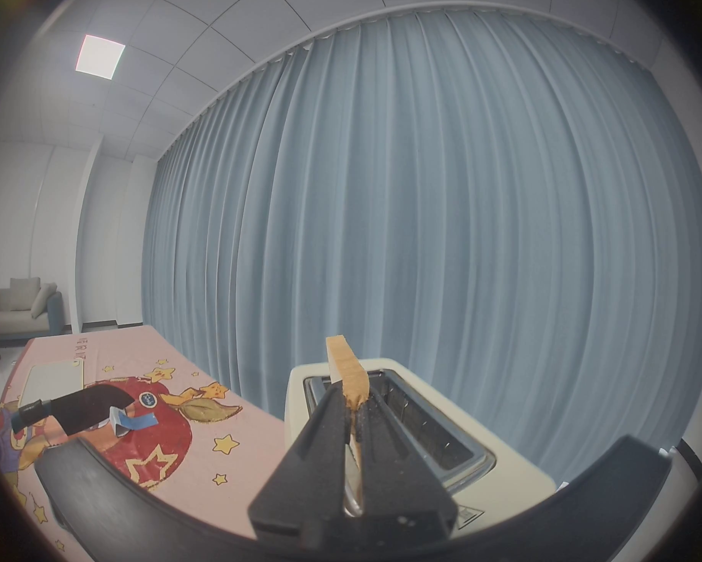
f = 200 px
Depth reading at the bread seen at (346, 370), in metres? I'd estimate 0.097 metres.
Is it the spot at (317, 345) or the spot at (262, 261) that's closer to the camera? Pretty sure it's the spot at (317, 345).
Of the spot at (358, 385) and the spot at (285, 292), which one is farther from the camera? The spot at (285, 292) is farther.
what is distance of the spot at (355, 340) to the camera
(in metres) Depth: 0.773 metres.
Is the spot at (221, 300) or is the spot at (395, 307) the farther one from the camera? The spot at (221, 300) is deeper.
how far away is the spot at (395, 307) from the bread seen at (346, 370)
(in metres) About 0.637 metres apart.
